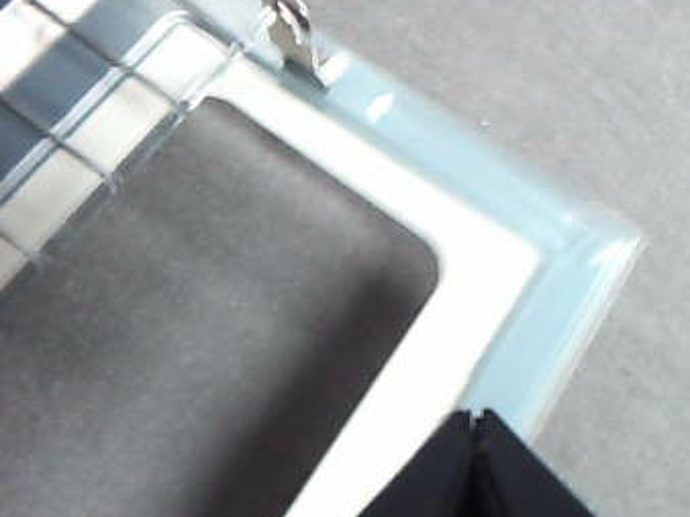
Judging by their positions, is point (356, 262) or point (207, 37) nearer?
point (207, 37)

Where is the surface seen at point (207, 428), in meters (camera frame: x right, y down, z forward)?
(-0.039, 0.049, 0.278)

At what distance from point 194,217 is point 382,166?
65mm

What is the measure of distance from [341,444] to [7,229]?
10.5 cm

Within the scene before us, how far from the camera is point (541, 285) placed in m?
0.261

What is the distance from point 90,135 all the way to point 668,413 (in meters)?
0.200

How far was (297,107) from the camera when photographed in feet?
0.892

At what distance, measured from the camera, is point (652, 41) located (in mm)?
346

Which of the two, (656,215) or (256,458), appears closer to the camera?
(256,458)

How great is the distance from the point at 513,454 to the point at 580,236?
0.546ft

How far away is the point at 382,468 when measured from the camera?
9.41 inches

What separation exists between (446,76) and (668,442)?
0.485 feet

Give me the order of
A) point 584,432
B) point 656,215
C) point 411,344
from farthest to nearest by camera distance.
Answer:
point 656,215 > point 584,432 > point 411,344

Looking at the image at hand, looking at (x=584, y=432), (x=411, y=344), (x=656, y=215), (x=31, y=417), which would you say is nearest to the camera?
(x=411, y=344)

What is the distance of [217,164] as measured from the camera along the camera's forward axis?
30.5 cm

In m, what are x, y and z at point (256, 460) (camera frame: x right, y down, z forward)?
(-0.025, 0.059, 0.277)

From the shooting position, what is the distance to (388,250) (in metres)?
0.303

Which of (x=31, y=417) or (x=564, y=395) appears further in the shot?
(x=564, y=395)

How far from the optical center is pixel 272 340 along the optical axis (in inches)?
11.37

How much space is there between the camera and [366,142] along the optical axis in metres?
0.272

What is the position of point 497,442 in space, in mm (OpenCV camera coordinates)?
(19, 23, 115)

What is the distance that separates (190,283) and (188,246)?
0.012m

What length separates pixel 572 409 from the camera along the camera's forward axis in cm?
29.6
